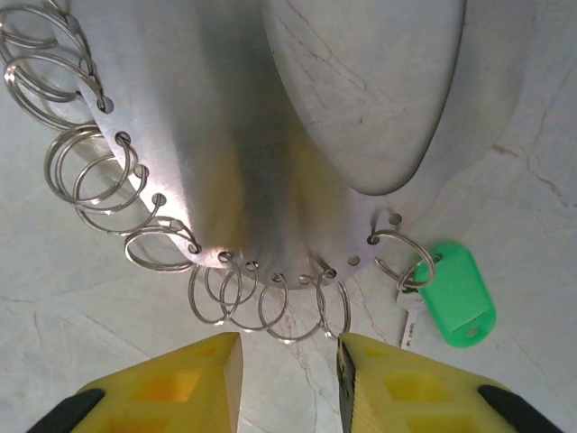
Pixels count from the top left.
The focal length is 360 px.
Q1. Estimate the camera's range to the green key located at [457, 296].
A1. 0.125 m

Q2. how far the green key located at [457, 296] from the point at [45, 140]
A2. 0.142 m

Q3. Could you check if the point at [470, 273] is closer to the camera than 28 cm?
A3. Yes

